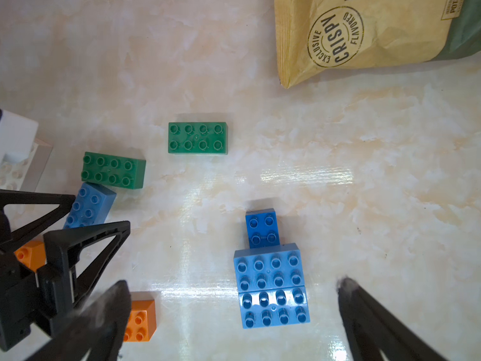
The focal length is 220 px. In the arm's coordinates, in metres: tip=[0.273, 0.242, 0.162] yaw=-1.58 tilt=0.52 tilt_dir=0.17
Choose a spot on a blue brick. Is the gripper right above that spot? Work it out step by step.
Blue brick: pixel (94, 199)
Spot straight below the gripper: (245, 228)
Offset right in the image ≈ -0.160 m
Offset up in the image ≈ 0.027 m
Image right, in the arm's axes = (cos(yaw), sin(yaw)) = (cos(-1.58), sin(-1.58)) = (-0.009, -1.000)
Image up, in the arm's axes = (-sin(yaw), cos(yaw)) = (1.000, -0.009)
Move = offset right × image right + offset up × image up = -0.160 × (-0.009, -1.000) + 0.027 × (1.000, -0.009) = (0.028, 0.160) m
Target = tip + move = (0.273, 0.242) + (0.028, 0.160) = (0.301, 0.402) m
Length of the move = √(0.028² + 0.160²) = 0.162 m
Lined up (within 0.02 m)? 0.162 ≥ 0.02, so no
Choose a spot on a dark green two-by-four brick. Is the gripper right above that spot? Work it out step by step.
Dark green two-by-four brick: pixel (109, 170)
Spot straight below the gripper: (245, 228)
Offset right in the image ≈ -0.152 m
Offset up in the image ≈ 0.057 m
Image right, in the arm's axes = (cos(yaw), sin(yaw)) = (cos(-1.58), sin(-1.58)) = (-0.009, -1.000)
Image up, in the arm's axes = (-sin(yaw), cos(yaw)) = (1.000, -0.009)
Move = offset right × image right + offset up × image up = -0.152 × (-0.009, -1.000) + 0.057 × (1.000, -0.009) = (0.058, 0.151) m
Target = tip + move = (0.273, 0.242) + (0.058, 0.151) = (0.331, 0.393) m
Length of the move = √(0.058² + 0.151²) = 0.162 m
Lined up (within 0.02 m)? 0.162 ≥ 0.02, so no
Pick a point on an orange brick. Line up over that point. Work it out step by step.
Orange brick: pixel (141, 321)
Spot straight below the gripper: (245, 228)
Offset right in the image ≈ -0.110 m
Offset up in the image ≈ -0.095 m
Image right, in the arm's axes = (cos(yaw), sin(yaw)) = (cos(-1.58), sin(-1.58)) = (-0.009, -1.000)
Image up, in the arm's axes = (-sin(yaw), cos(yaw)) = (1.000, -0.009)
Move = offset right × image right + offset up × image up = -0.110 × (-0.009, -1.000) + (-0.095) × (1.000, -0.009) = (-0.094, 0.111) m
Target = tip + move = (0.273, 0.242) + (-0.094, 0.111) = (0.179, 0.353) m
Length of the move = √((-0.094)² + 0.111²) = 0.145 m
Lined up before moving (within 0.02 m)? 0.145 ≥ 0.02, so no
